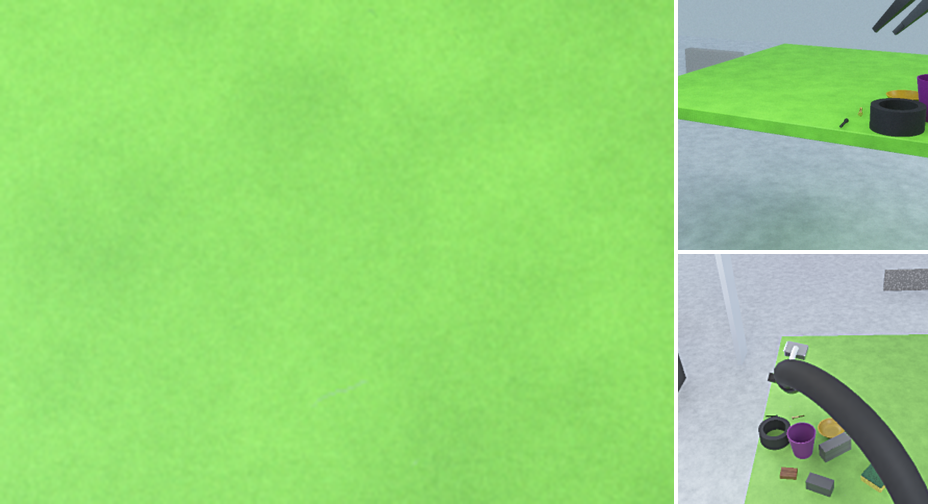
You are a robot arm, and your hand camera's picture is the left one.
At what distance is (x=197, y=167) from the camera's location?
1.169ft

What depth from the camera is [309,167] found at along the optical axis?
0.349 m

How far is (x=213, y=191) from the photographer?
1.157 ft

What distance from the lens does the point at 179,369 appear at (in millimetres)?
336

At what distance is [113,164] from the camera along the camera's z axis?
362 mm

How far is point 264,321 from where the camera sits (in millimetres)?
336
